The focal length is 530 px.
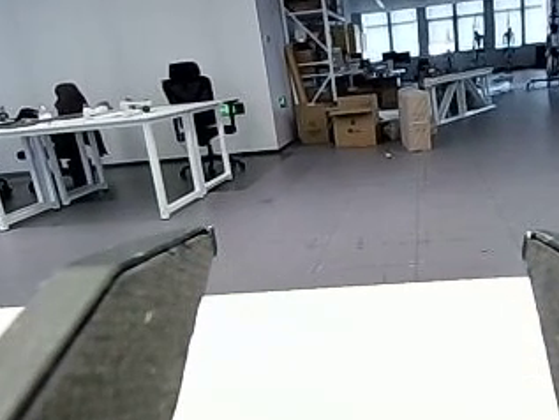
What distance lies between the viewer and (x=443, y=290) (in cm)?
42.6

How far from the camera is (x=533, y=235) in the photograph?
8.8cm

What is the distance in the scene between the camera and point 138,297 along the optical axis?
7.9 cm

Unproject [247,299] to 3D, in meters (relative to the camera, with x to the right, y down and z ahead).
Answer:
(-0.026, 0.078, 0.477)

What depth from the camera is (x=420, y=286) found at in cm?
43.8

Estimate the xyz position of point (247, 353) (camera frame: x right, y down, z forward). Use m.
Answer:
(-0.021, 0.103, 0.390)

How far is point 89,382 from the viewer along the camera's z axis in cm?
6.7

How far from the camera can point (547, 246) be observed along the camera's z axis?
81 mm

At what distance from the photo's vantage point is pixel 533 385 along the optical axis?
29.1cm

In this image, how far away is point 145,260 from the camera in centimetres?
8.1

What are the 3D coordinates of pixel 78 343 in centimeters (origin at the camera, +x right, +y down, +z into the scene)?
(-2.2, 1.5, 6.6)

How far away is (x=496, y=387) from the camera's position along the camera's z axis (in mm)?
296
